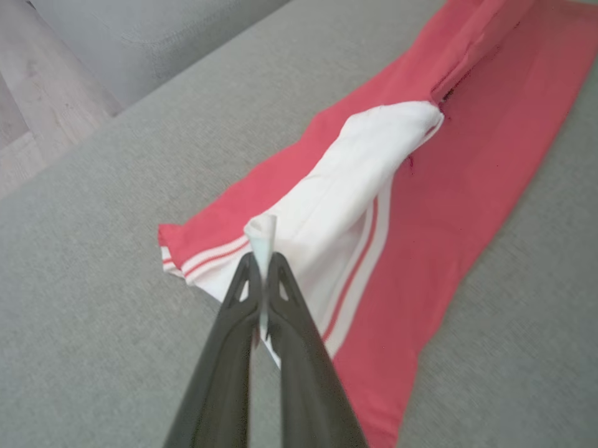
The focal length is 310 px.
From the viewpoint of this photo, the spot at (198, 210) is 227 mm away.
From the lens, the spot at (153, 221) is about 227 mm away.
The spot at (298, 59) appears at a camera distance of 308 mm.
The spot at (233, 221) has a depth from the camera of 209 mm.
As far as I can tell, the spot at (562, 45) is 278 mm from the camera.
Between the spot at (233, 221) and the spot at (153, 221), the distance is 70 mm.
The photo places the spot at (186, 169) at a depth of 250 mm.
